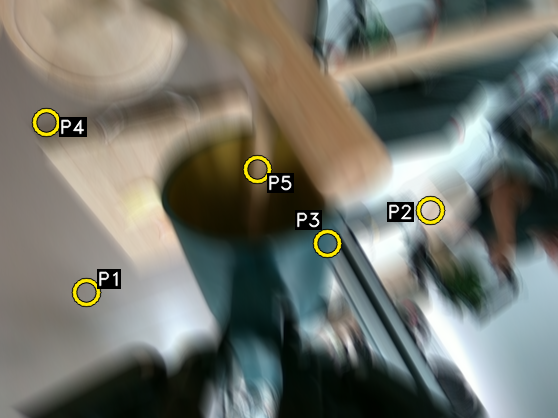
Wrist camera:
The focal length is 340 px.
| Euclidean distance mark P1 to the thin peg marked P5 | 65.7 centimeters. |
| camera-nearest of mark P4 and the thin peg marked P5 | The thin peg marked P5. |
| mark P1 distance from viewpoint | 66.0 centimeters. |
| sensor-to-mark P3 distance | 14.9 centimeters. |
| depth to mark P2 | 107.9 centimeters. |
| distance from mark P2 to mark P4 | 102.9 centimeters. |
